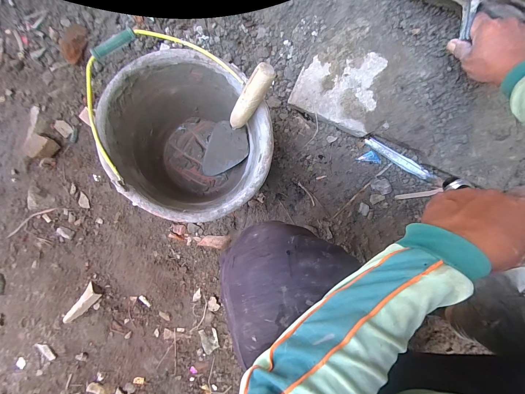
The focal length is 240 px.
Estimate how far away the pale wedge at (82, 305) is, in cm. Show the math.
Edges: (94, 283), (64, 323)
Actual size ≈ 13.6 cm
Size in the image = sqrt((94 - 64)^2 + (323 - 283)^2) = 50 px
Distance from the camera = focal length * actual size / size in the image = 240 * 13.6 / 50 = 65.3 cm
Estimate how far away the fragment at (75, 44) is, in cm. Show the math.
Edges: (72, 23), (72, 64)
Actual size ≈ 10.0 cm
Size in the image = 64 - 23 = 41 px
Distance from the camera = focal length * actual size / size in the image = 240 * 10.0 / 41 = 58.5 cm
